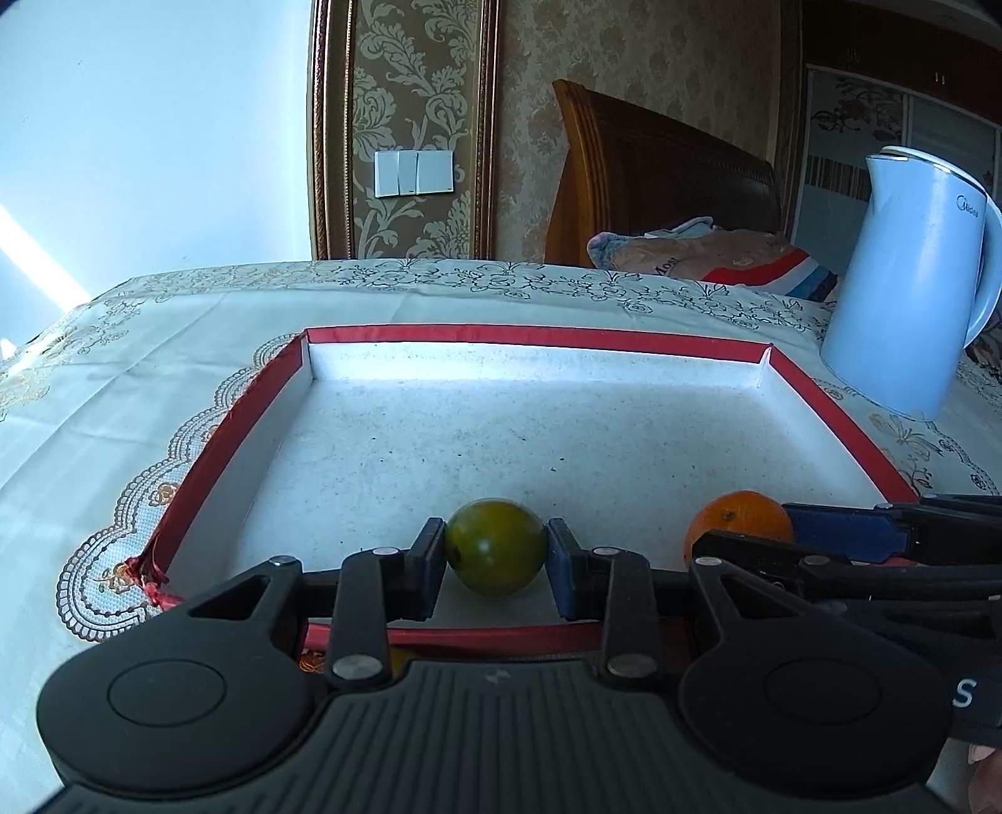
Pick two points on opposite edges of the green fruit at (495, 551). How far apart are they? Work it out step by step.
True size ≈ 3.1 cm
Edges: (495, 499), (495, 596)
Size in the image = 596 − 499 = 97 px
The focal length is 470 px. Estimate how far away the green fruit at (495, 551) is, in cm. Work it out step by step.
Depth = focal length × true size ÷ size in the image = 470 × 3.1 ÷ 97 = 15.0 cm
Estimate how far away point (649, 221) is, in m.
1.24
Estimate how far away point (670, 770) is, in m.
0.04
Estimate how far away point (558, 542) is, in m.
0.13
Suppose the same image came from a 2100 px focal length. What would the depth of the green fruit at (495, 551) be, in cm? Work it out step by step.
Depth = focal length × true size ÷ size in the image = 2100 × 3.1 ÷ 97 = 67.1 cm
